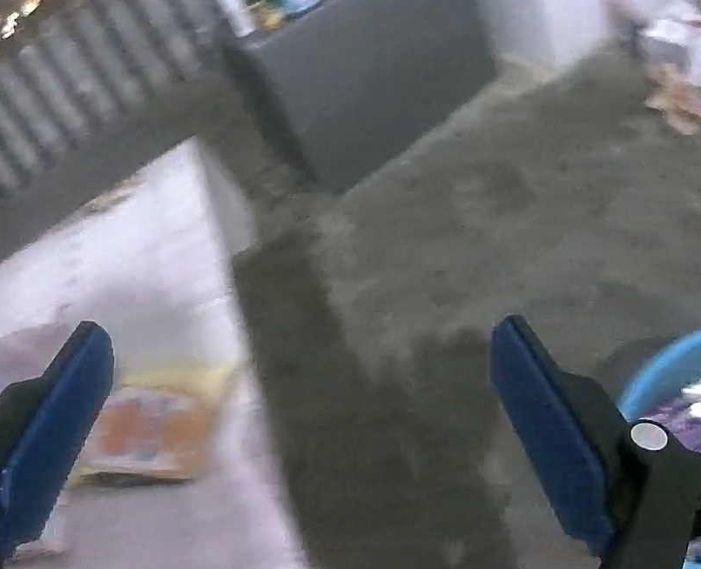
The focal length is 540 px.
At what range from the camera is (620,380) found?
663 millimetres

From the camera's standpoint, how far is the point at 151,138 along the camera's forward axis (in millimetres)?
1888

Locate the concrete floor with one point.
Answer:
(595, 226)

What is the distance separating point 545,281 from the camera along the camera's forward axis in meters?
0.816

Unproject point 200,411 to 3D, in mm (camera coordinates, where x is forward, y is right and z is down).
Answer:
(299, -85, 76)

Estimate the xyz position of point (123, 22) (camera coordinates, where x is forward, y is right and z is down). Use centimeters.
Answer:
(212.5, -106.2, -120.7)

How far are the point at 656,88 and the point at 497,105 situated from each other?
37.4 centimetres

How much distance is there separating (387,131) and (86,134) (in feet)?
6.277

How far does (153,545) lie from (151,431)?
76 mm

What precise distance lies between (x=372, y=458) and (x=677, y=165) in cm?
71.6

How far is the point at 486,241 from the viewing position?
918mm

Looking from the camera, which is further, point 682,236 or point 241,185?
point 241,185

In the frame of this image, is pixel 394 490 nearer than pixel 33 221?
Yes

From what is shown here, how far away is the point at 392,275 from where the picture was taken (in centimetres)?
95.6

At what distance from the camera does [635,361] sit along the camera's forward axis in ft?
2.190

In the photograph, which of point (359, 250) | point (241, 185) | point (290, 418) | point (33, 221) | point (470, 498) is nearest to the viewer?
point (470, 498)

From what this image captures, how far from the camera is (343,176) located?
1.172 m

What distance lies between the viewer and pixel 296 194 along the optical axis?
1235 mm
